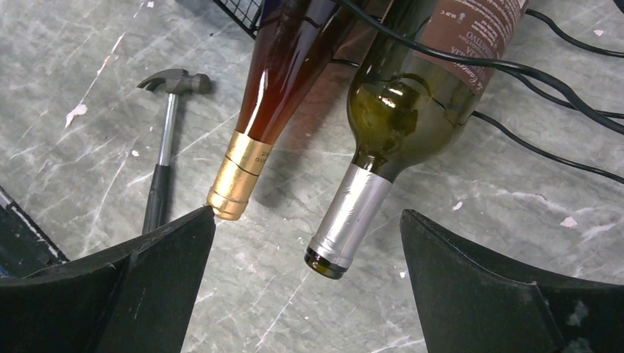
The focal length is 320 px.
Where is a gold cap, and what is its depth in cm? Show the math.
Pixel: (248, 152)
Edge pixels: (220, 218), (252, 140)
Size in the image = sqrt((252 - 220)**2 + (218 - 140)**2) = 84 px
Actual size ~ 6.0 cm
Depth = focal length * actual size / size in the image = 320 * 6.0 / 84 = 22.9 cm
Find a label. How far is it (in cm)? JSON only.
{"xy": [471, 26], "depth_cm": 16.3}
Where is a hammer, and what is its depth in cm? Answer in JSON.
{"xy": [182, 84], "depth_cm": 27.6}
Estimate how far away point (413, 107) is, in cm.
17.4
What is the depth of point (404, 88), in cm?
17.6
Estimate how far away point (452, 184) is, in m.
0.242
